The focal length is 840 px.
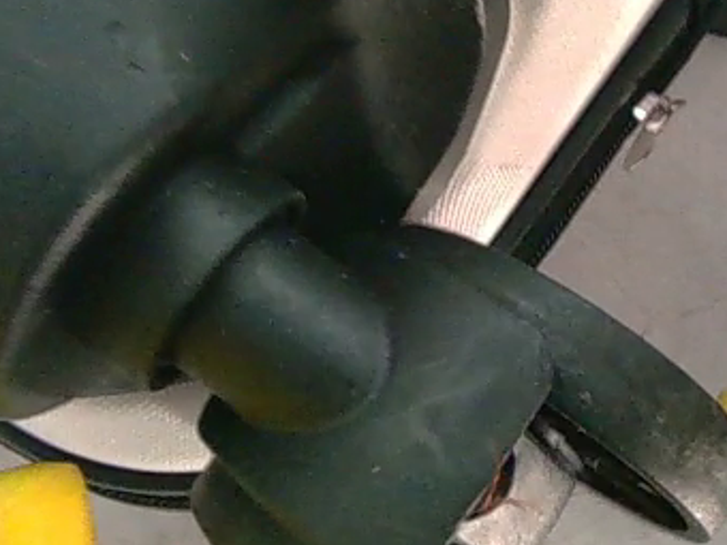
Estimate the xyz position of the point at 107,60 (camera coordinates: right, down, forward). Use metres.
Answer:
(-0.022, -0.018, 0.074)

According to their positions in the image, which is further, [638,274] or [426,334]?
[638,274]

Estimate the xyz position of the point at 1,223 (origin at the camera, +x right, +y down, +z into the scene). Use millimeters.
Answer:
(-30, -4, 73)

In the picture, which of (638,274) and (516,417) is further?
(638,274)

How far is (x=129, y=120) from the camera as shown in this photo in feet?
0.243

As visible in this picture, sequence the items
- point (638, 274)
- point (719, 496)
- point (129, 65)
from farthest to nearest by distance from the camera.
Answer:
1. point (638, 274)
2. point (719, 496)
3. point (129, 65)

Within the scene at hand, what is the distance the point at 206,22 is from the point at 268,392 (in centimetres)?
3.6

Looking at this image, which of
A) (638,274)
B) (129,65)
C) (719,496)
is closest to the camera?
(129,65)

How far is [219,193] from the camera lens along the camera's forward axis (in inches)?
3.15

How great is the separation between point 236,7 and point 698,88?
11.79 inches

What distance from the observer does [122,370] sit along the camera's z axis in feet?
0.286

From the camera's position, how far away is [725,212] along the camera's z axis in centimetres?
32.0

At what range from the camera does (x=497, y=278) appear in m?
0.095

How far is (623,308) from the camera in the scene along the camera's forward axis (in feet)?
1.004

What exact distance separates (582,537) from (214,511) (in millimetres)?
219

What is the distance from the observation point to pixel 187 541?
27.4cm

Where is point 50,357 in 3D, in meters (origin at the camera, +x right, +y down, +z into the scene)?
(-0.029, 0.008, 0.084)

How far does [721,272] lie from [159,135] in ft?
0.937

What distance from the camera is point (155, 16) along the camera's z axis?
0.245 ft

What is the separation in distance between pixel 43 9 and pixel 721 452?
8.4cm

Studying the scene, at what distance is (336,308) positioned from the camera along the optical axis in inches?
3.36
